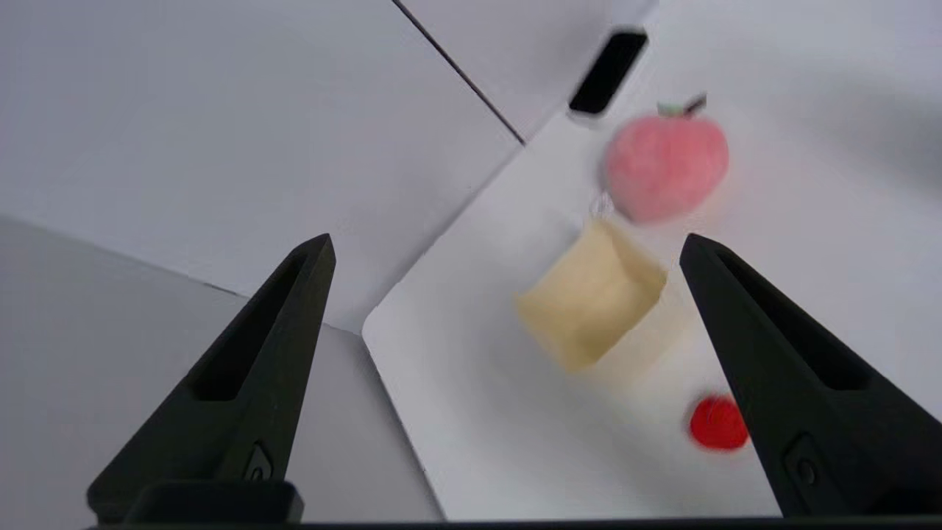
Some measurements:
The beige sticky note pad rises 11.6 cm from the tabletop.
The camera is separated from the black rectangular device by 61.1 cm.
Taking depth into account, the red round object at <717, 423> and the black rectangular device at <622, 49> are 46.6 cm apart.
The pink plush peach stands 8.3 cm high.
